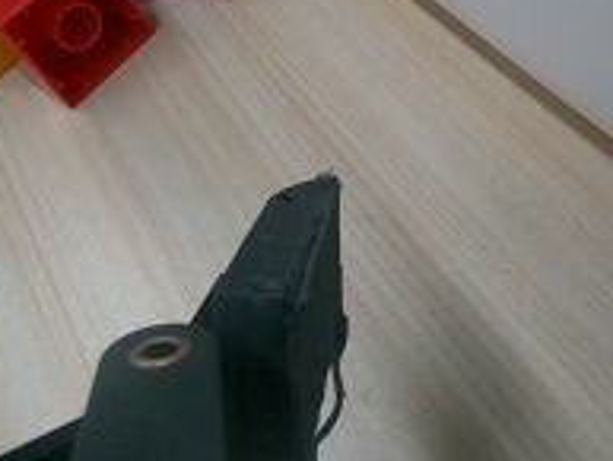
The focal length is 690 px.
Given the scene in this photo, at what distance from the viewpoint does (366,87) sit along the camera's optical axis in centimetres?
17.1

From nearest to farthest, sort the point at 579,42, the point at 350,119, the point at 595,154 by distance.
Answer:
the point at 579,42 → the point at 595,154 → the point at 350,119

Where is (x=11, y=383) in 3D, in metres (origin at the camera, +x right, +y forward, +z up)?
(-0.060, 0.158, -0.031)

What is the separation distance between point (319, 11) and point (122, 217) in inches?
2.95

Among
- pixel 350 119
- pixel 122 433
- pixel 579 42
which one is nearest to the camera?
pixel 122 433

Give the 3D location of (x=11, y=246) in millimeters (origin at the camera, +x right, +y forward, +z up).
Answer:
(-68, 176, -3)

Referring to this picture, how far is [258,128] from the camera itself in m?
0.17

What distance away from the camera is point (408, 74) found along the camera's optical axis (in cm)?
16.9

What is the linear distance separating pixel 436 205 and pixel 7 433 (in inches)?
3.90

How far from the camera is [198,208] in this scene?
167 mm

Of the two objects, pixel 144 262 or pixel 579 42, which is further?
pixel 144 262

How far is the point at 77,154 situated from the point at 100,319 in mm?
48

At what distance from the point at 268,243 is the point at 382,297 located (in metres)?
0.07

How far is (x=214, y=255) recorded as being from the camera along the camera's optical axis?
160mm

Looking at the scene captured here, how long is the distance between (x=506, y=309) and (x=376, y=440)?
0.04 meters

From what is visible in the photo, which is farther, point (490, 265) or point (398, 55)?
point (398, 55)

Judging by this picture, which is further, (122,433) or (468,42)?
(468,42)

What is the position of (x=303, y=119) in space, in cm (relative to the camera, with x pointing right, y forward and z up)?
(0.0, 17.1, 2.8)

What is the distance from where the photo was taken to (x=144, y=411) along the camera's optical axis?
64 mm

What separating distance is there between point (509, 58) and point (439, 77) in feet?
0.07

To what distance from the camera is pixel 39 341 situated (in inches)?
6.36

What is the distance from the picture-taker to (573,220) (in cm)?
14.0

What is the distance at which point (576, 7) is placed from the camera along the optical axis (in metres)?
0.12
